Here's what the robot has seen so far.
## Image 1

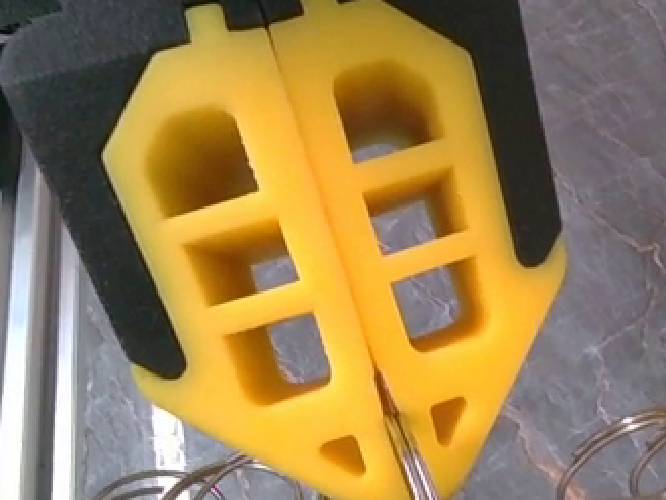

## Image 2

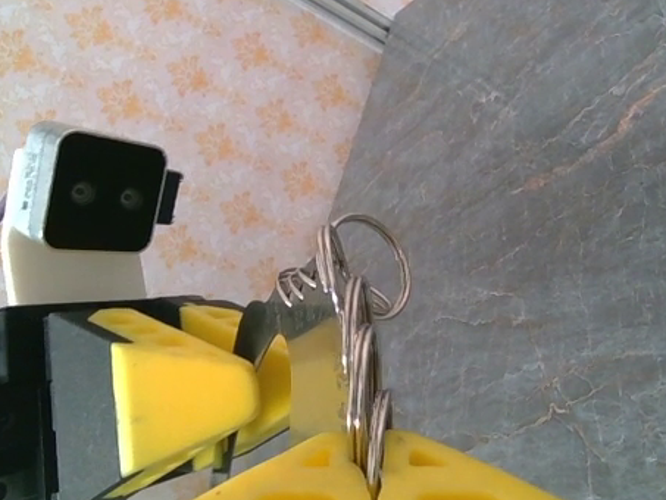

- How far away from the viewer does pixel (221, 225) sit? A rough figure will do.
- 77 centimetres
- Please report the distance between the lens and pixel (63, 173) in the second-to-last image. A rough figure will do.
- 9 centimetres
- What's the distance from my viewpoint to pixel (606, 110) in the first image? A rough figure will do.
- 36 centimetres
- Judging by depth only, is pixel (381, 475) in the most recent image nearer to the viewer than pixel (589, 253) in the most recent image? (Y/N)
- Y
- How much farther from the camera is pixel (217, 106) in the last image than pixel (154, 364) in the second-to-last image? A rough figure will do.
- 68 centimetres
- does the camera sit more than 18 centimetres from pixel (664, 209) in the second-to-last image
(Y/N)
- Y
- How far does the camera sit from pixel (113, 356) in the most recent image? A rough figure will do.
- 16 centimetres
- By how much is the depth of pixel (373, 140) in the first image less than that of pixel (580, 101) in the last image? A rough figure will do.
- 28 centimetres
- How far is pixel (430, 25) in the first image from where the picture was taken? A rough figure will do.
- 9 centimetres
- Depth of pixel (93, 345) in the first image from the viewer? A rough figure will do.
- 35 centimetres
